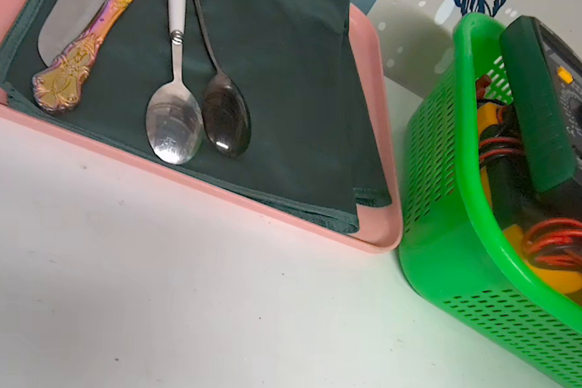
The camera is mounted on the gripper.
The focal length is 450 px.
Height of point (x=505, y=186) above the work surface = 9.2 cm.
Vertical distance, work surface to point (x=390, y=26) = 1.6 cm.
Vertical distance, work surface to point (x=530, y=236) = 9.6 cm.
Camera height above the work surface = 22.5 cm.
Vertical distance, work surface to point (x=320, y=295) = 0.0 cm.
